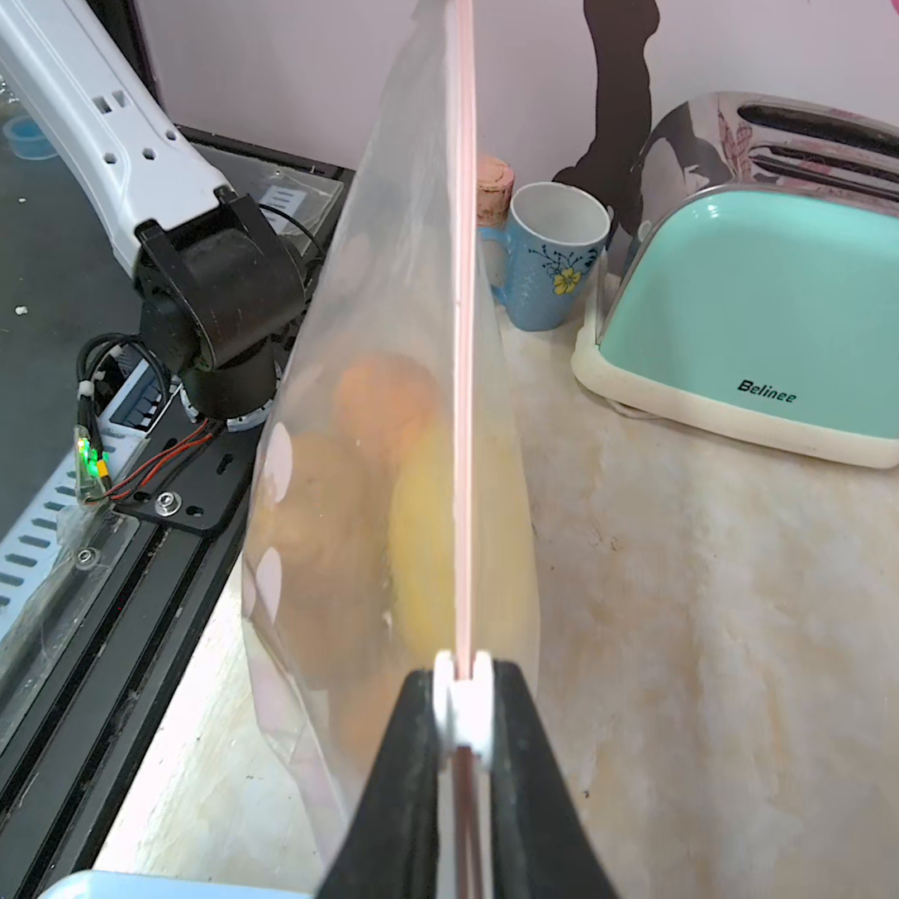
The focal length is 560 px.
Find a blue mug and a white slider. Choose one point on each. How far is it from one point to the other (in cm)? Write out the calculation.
Blue mug: at (541, 253), depth ≈ 43.3 cm
White slider: at (466, 707), depth ≈ 8.3 cm
Difference across the image ≈ 15.3 cm
Depth difference = 43.3 - 8.3 = 35.0 cm
Total distance = √(difference across the image² + depth difference²) = √(15.3² + 35.0²) = 38.2 cm
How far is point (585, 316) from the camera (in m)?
0.483
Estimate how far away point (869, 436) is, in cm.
43.5
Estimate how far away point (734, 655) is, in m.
0.357
